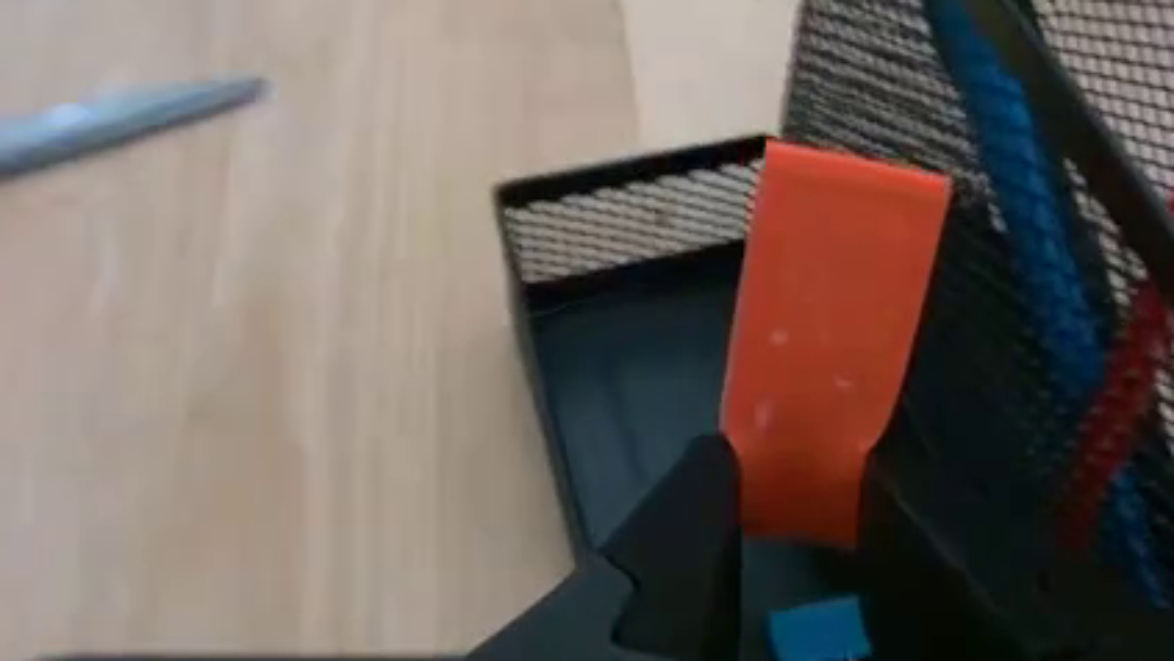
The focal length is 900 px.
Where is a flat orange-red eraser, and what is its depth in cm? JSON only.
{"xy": [836, 329], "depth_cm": 9.6}
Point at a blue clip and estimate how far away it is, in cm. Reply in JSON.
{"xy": [817, 642], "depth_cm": 14.4}
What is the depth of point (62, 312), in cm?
17.7
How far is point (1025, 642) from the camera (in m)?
0.060
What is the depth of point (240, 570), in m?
0.152
